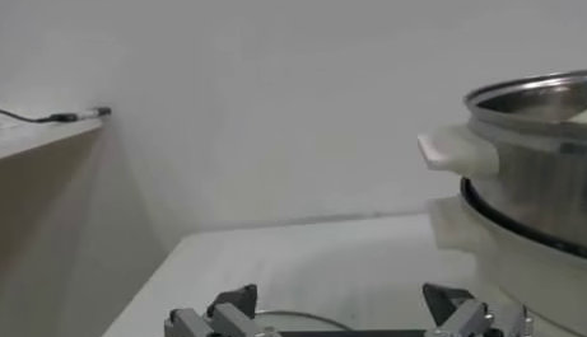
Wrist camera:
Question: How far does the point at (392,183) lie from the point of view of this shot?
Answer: 0.679 meters

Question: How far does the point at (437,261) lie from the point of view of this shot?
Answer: 0.523 meters

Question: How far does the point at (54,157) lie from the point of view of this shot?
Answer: 0.755 meters

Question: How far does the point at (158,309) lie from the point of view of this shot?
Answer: 0.516 meters

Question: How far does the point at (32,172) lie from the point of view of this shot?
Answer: 0.769 meters

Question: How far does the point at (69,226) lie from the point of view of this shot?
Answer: 0.787 meters

